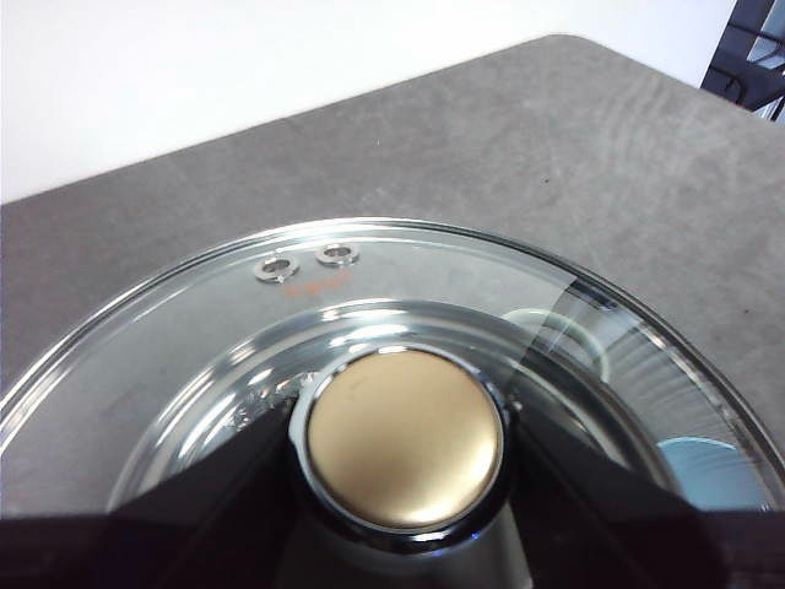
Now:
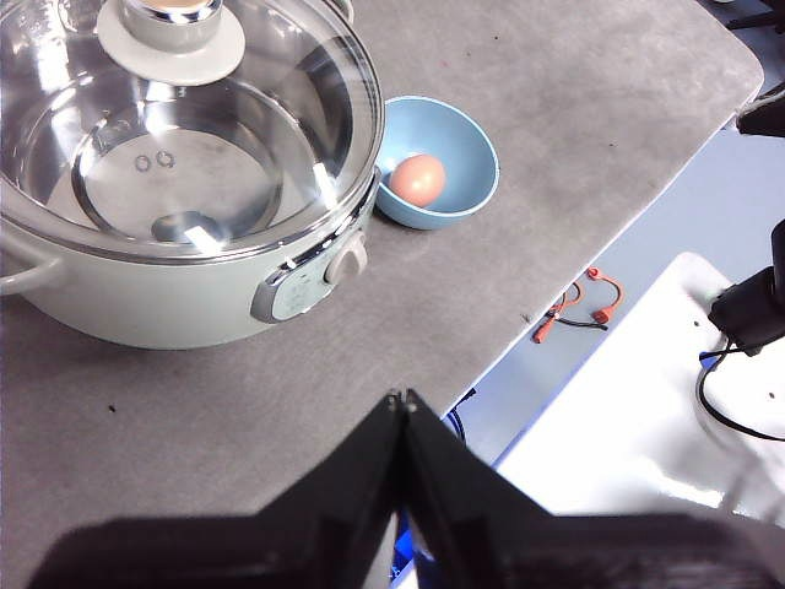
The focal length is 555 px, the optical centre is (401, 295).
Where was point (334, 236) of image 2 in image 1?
out of view
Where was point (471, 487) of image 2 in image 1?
on the gripper
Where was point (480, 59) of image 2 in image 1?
[734, 340]
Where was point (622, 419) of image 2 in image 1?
out of view
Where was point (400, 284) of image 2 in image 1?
out of view
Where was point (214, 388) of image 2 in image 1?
out of view
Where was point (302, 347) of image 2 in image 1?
out of view
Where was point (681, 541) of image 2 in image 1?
on the gripper
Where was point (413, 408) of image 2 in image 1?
on the gripper
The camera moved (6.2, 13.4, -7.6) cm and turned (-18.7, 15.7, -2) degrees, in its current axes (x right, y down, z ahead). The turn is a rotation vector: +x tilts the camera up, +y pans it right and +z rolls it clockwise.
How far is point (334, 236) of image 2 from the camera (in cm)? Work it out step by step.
Match in image 1: out of view, so can't triangulate
Depth by eye: about 31.7 cm
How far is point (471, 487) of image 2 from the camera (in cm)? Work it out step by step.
Match in image 1: it moves with the camera, so can't triangulate
Depth by eye: about 8.6 cm
